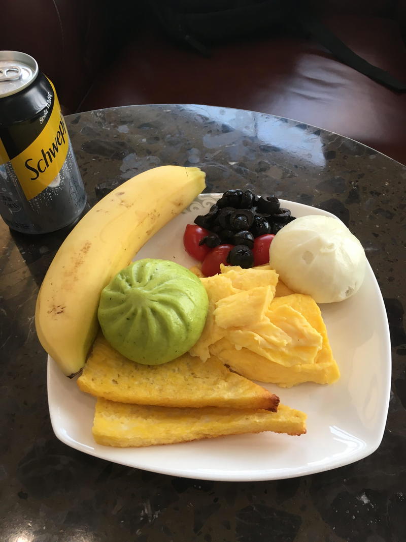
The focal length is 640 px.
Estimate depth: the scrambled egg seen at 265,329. 40.4 cm
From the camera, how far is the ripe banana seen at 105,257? 42.9 cm
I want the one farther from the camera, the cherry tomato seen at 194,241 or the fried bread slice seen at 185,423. the cherry tomato
